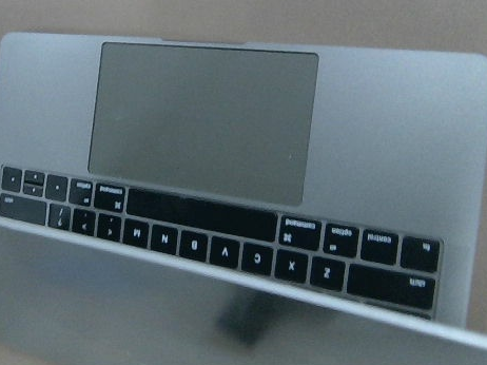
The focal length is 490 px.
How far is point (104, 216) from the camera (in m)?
0.31
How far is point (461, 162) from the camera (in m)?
0.24
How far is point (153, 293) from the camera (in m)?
0.14
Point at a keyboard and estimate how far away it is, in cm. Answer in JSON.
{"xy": [372, 266], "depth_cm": 25.2}
